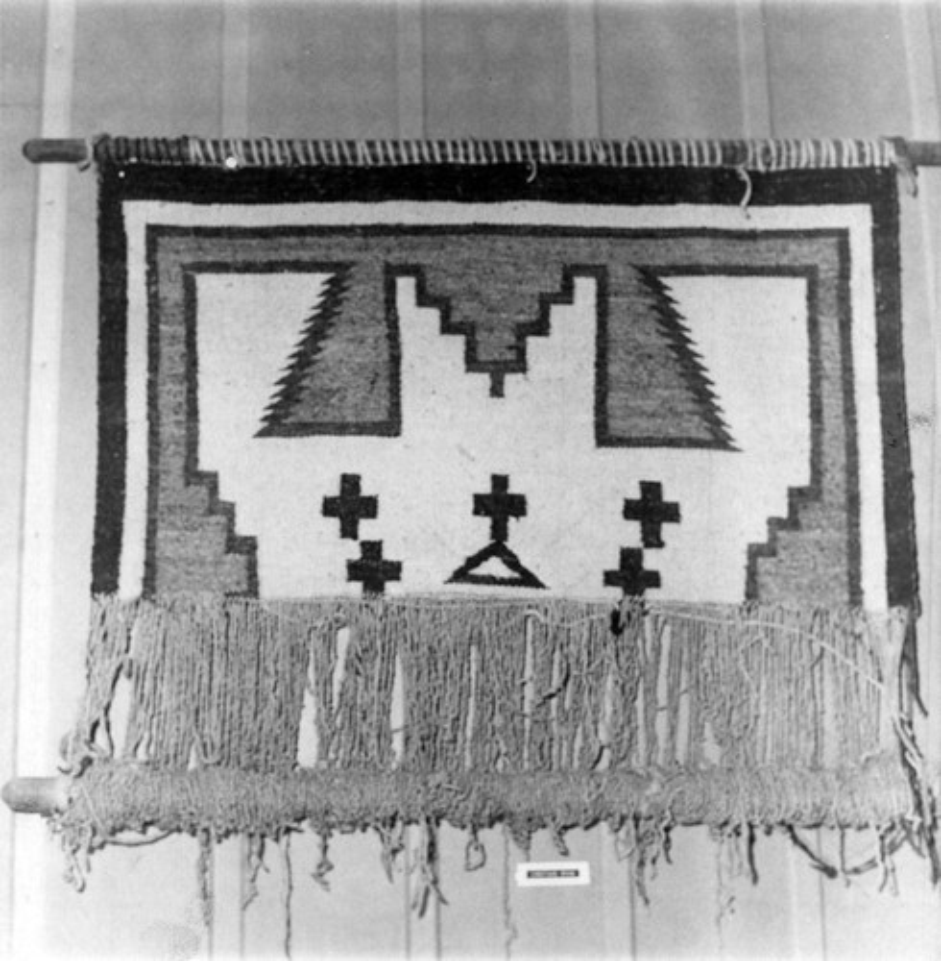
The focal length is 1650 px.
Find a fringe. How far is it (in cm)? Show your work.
Location: (492, 725)
Edge pixels: (77, 725), (907, 725)
Apparent span = 907 - 77 = 830 px
Actual span: about 81.7 cm
Distance = focal length * actual span / apparent span = 1650 * 81.7 / 830 = 162.4 cm
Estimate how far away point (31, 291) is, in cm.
170.3
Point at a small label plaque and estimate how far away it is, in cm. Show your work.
Location: (552, 873)
Edge pixels: (517, 875), (590, 873)
Apparent span = sqrt((590 - 517)^2 + (875 - 873)^2) = 73 px
Actual span: about 7.3 cm
Distance = focal length * actual span / apparent span = 1650 * 7.3 / 73 = 165.0 cm
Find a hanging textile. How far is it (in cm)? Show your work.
Location: (496, 492)
Edge pixels: (104, 500), (911, 485)
Apparent span = sqrt((911 - 104)^2 + (500 - 485)^2) = 807 px
Actual span: about 80.7 cm
Distance = focal length * actual span / apparent span = 1650 * 80.7 / 807 = 165.0 cm
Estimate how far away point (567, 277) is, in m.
1.678
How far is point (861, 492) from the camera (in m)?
1.657
